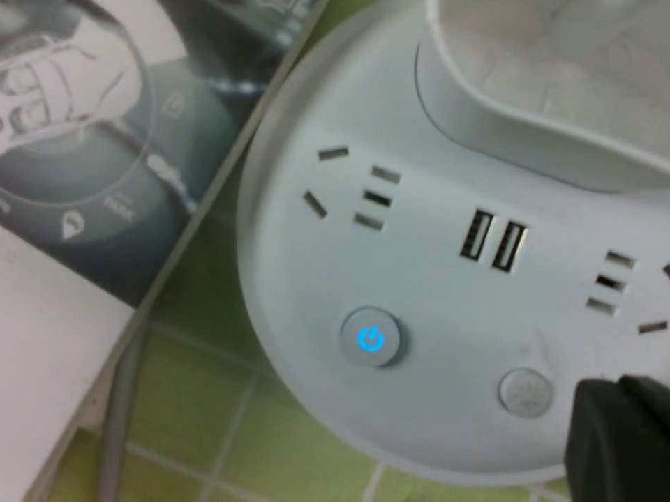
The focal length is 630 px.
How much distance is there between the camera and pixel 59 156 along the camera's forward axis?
159 millimetres

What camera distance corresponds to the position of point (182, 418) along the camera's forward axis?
0.689ft

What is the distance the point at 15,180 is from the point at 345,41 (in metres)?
0.093

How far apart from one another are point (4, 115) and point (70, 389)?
70 mm

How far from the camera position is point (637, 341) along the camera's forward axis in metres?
0.180

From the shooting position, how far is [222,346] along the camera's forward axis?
0.682 ft

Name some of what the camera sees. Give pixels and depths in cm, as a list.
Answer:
- plain round button [526,393]: 18.6 cm

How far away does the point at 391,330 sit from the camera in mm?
184

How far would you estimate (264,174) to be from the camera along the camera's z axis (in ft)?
0.602

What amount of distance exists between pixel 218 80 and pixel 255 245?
0.050 metres

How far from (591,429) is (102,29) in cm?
13.8

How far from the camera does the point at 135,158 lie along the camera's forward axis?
159mm

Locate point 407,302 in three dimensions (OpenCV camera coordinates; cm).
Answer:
(2.1, 1.5, 18.5)

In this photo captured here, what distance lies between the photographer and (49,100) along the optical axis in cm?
15.7

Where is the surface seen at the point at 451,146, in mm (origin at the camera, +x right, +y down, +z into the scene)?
(33, -29, 176)
